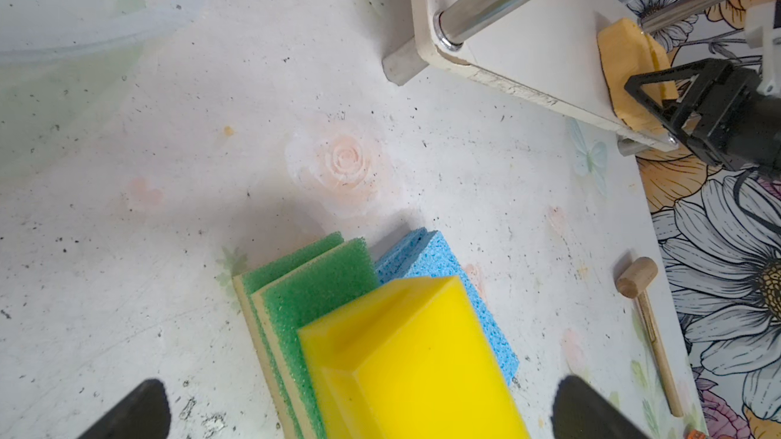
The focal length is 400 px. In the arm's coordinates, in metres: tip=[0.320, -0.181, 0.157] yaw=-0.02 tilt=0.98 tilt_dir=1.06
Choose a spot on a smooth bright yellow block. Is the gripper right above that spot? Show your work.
Smooth bright yellow block: pixel (431, 438)
Where the gripper would land: (198, 369)
Error right in the picture ≈ 0.064 m
Error up in the picture ≈ -0.022 m
Picture right, in the arm's axes = (cos(yaw), sin(yaw)) = (cos(-0.02), sin(-0.02)) = (1.000, -0.020)
Picture up, in the arm's axes = (-sin(yaw), cos(yaw)) = (0.020, 1.000)
Move = error right · picture right + error up · picture up = 0.064 · (1.000, -0.020) + (-0.022) · (0.020, 1.000) = (0.064, -0.023) m
Target = tip + move = (0.320, -0.181) + (0.064, -0.023) = (0.384, -0.204) m
Length of the move = √(0.064² + (-0.023)²) = 0.068 m
Lined up (within 0.02 m)? 0.068 ≥ 0.02, so no
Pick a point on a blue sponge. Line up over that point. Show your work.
Blue sponge: pixel (422, 255)
Where the gripper would land: (198, 369)
Error right in the picture ≈ 0.132 m
Error up in the picture ≈ 0.063 m
Picture right, in the arm's axes = (cos(yaw), sin(yaw)) = (cos(-0.02), sin(-0.02)) = (1.000, -0.020)
Picture up, in the arm's axes = (-sin(yaw), cos(yaw)) = (0.020, 1.000)
Move = error right · picture right + error up · picture up = 0.132 · (1.000, -0.020) + 0.063 · (0.020, 1.000) = (0.133, 0.060) m
Target = tip + move = (0.320, -0.181) + (0.133, 0.060) = (0.453, -0.121) m
Length of the move = √(0.133² + 0.060²) = 0.146 m
Lined up before the move (within 0.02 m)? 0.146 ≥ 0.02, so no
